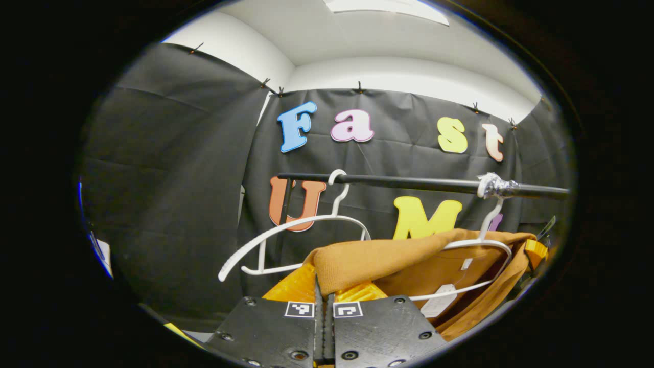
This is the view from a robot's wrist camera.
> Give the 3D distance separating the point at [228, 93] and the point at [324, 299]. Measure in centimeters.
100.2 centimeters
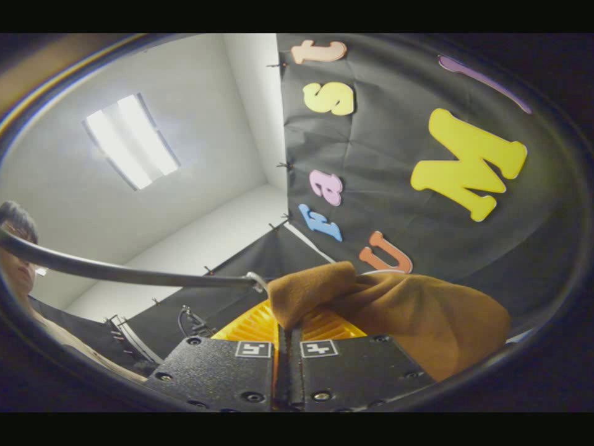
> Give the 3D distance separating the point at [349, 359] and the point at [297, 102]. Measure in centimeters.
86.0 centimeters
